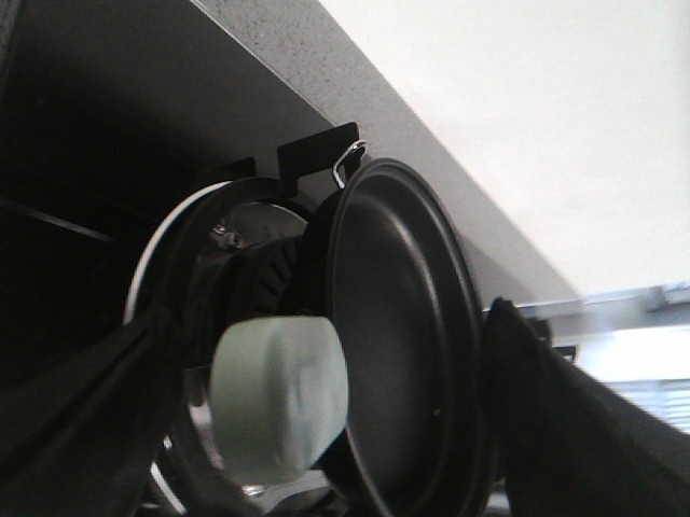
Q: Camera-to-point at [498, 393] range?
A: 0.104 m
Q: depth of the point at [581, 116]
A: 0.531 m
Q: How do the point at [327, 161] and the point at [509, 148] compare, which is closer to the camera?
A: the point at [327, 161]
Q: Camera-to-point at [639, 497] range?
A: 0.066 m
Q: Identify the one closer to the camera: the point at [623, 153] or the point at [340, 418].
A: the point at [340, 418]
Q: Measure the straight-line distance from the point at [639, 497] to the point at [509, 148].
A: 0.562 m
Q: In the actual world, the point at [340, 418] is how far from the point at [581, 116]?
A: 0.489 m
